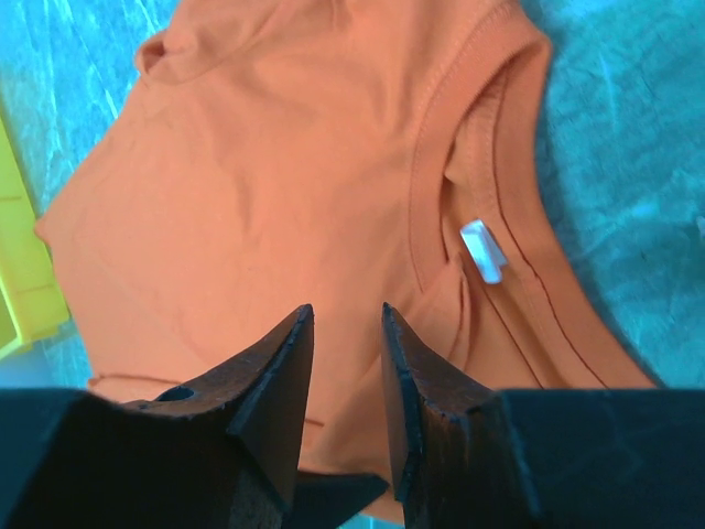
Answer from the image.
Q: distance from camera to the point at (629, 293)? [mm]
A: 175
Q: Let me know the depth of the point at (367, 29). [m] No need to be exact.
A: 0.22
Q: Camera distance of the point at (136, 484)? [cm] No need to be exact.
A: 4
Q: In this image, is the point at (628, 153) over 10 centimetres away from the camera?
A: Yes.
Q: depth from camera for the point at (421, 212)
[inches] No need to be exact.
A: 9
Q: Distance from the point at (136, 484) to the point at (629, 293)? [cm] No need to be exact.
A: 19
